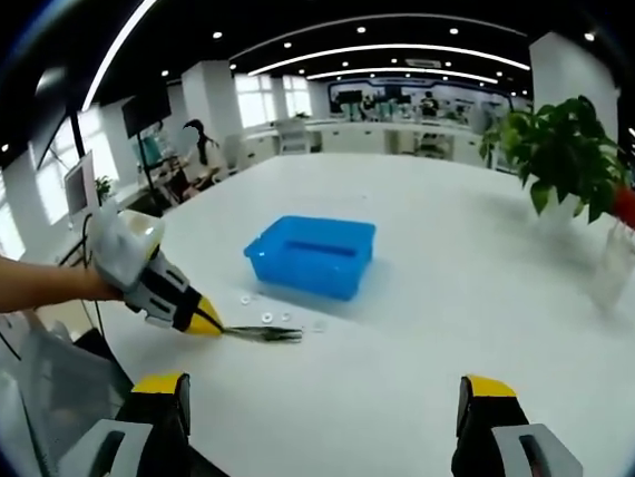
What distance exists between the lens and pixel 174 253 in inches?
18.77

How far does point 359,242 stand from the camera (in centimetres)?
36.9

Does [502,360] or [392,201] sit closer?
[502,360]

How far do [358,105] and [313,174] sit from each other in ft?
17.388

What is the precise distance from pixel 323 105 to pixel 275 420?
677.3 centimetres

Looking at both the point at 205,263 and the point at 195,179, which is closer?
the point at 205,263

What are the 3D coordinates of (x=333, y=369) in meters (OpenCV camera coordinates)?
(0.016, 0.134, 0.215)

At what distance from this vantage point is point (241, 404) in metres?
0.186

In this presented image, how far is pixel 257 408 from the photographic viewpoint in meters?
0.182

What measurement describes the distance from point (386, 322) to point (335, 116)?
654.2cm

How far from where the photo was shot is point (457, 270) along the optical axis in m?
0.315

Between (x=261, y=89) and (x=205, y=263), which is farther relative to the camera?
(x=261, y=89)

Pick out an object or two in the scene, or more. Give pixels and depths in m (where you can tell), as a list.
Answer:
- washers [285,317]: 0.285 m
- clear glass vessel [615,263]

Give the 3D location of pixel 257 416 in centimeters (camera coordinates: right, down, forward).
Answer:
(-5.9, 16.9, 17.5)

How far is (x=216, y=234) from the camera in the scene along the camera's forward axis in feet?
1.701

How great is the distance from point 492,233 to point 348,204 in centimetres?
33.9

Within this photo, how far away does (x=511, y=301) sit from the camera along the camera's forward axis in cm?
24.2

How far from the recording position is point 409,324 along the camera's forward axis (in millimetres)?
249
